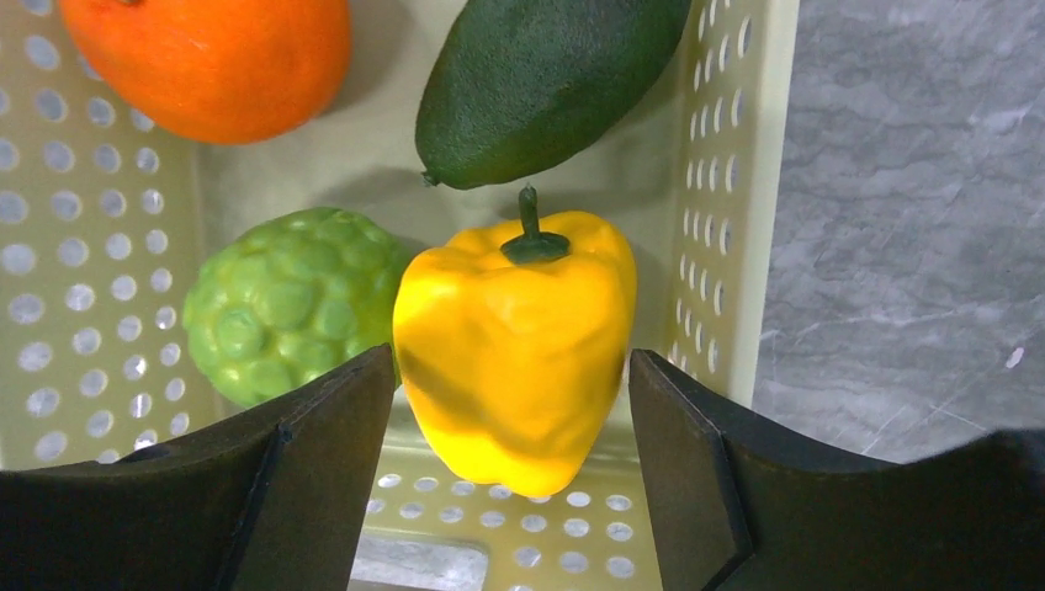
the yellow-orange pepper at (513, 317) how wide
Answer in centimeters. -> About 6.5 centimeters
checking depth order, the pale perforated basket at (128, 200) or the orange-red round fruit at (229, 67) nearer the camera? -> The orange-red round fruit
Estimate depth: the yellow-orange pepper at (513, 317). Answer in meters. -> About 0.136 meters
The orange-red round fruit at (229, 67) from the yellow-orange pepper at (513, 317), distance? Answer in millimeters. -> About 101 millimeters
